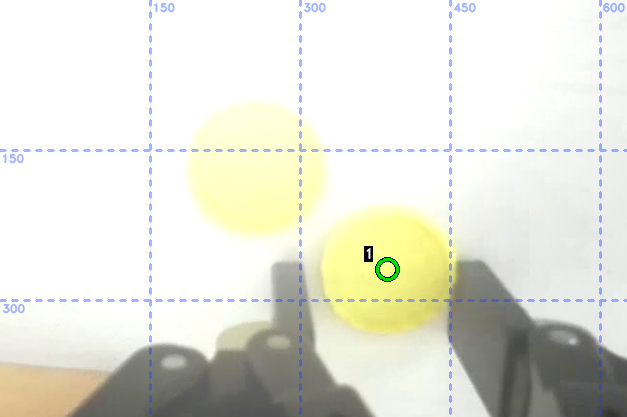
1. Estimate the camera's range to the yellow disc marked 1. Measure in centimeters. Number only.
16.2
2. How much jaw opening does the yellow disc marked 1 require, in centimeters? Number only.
3.1
